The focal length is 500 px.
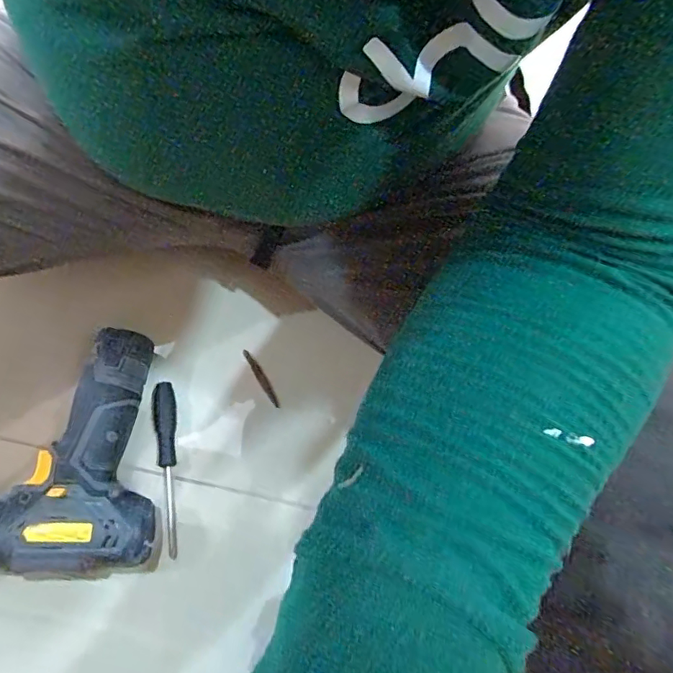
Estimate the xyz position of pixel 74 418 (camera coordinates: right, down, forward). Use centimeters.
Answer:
(-21.7, 6.7, 38.9)

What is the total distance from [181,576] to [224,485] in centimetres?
7.7

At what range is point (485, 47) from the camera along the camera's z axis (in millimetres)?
206

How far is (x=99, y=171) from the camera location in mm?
336

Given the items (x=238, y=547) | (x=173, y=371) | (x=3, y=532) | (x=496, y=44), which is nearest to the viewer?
(x=496, y=44)

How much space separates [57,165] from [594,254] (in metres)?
0.33

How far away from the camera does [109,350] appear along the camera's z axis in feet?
1.32

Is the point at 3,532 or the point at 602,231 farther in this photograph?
the point at 3,532

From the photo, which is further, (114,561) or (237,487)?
(237,487)

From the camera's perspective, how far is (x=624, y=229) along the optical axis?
0.20m

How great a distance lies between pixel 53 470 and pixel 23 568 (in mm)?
70

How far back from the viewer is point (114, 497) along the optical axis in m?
0.37

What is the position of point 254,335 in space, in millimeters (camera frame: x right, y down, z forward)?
(-82, -1, 471)

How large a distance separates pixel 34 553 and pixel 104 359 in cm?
15.1

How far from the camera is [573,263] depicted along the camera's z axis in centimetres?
20.9

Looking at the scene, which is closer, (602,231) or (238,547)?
(602,231)

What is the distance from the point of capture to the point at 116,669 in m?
0.37

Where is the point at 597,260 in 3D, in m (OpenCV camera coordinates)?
(0.101, -0.031, 0.206)

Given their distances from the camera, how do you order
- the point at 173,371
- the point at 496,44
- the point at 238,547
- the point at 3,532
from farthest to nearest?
the point at 173,371 > the point at 238,547 > the point at 3,532 > the point at 496,44

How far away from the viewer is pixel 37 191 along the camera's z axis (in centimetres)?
32.5

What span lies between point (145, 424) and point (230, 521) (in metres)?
0.11

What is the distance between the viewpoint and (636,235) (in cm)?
19.9

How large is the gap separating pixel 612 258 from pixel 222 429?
1.096 feet
